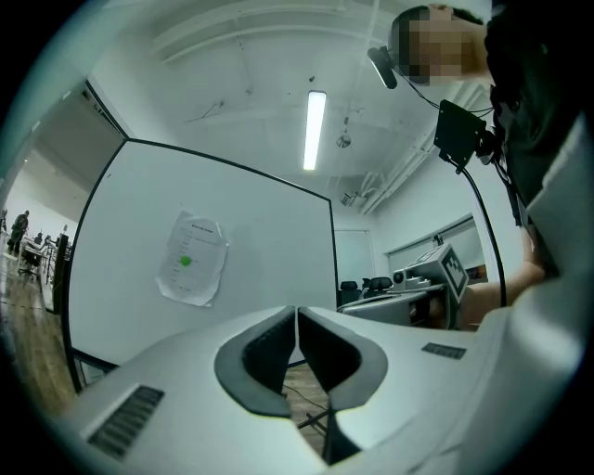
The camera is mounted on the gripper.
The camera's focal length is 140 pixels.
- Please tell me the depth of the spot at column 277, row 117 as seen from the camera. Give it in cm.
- It's roughly 186.1 cm from the lens.
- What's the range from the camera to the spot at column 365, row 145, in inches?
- Maybe 86.6 in.
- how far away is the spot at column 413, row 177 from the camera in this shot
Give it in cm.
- Looks like 223.2 cm.
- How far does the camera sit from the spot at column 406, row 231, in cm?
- Around 249.6 cm.
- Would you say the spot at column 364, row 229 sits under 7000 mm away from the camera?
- yes
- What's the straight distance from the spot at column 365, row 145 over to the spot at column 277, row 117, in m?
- About 1.640 m apart.
